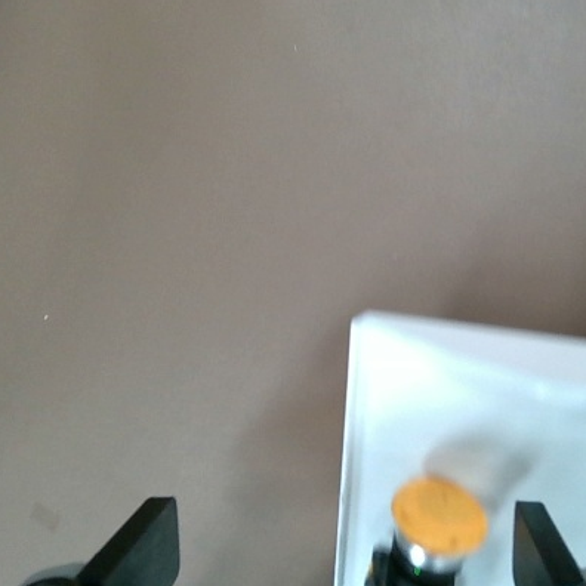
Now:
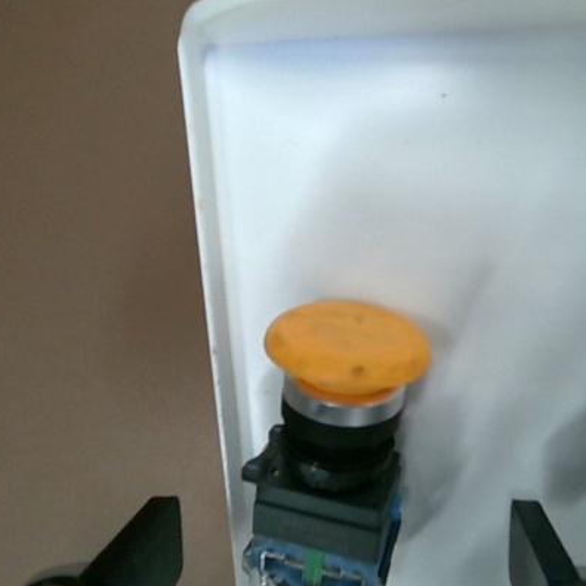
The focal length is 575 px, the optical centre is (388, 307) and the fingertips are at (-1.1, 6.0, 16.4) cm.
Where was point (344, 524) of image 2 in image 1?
out of view
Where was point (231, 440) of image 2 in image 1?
[343, 534]
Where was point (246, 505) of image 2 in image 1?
out of view
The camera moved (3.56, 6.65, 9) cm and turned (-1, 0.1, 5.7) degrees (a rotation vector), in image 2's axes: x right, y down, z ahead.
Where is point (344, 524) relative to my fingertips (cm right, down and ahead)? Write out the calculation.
Same point in image 1: out of view, so can't triangulate
Depth by eye ≈ 13.3 cm
Right of the camera = (x − centre x) × depth ÷ focal length = (344 − 388) × 13.3 ÷ 575 = -1.0 cm
Down from the camera = (y − centre y) × depth ÷ focal length = (524 − 307) × 13.3 ÷ 575 = 5.0 cm
From the fingertips = (right, down, depth) − fingertips = (-1.0, 5.0, 13.3) − (-1.1, 6.0, 16.4) = (0.1, -1.0, -3.1) cm
Would closing now pinch that exact spot? maybe
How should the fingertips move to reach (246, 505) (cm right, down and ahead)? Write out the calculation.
Same point in image 1: out of view, so can't triangulate
Depth by eye ≈ 16.6 cm
Right of the camera = (x − centre x) × depth ÷ focal length = (246 − 388) × 16.6 ÷ 575 = -4.1 cm
Down from the camera = (y − centre y) × depth ÷ focal length = (505 − 307) × 16.6 ÷ 575 = 5.7 cm
From the fingertips = (right, down, depth) − fingertips = (-4.1, 5.7, 16.6) − (-1.1, 6.0, 16.4) = (-3.0, -0.3, 0.2) cm
Would closing now pinch that exact spot? maybe
